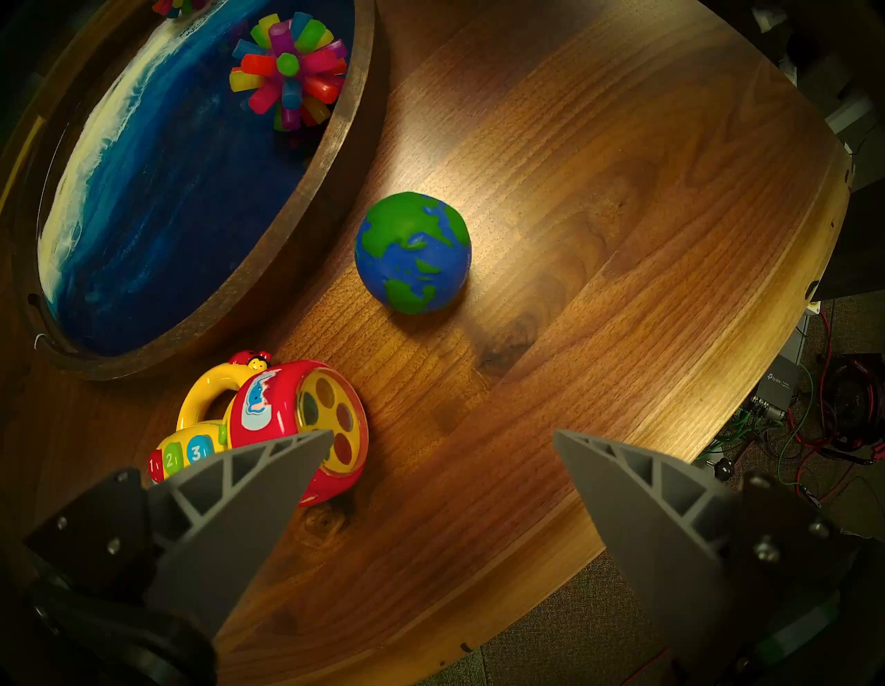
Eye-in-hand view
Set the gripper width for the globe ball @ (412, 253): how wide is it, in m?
0.060 meters

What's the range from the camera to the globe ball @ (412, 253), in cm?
15.6 centimeters

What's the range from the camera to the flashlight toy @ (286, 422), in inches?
5.8 inches

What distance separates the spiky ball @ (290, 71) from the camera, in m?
0.164 meters

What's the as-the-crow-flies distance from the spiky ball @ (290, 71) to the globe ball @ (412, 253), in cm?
13.5 centimeters

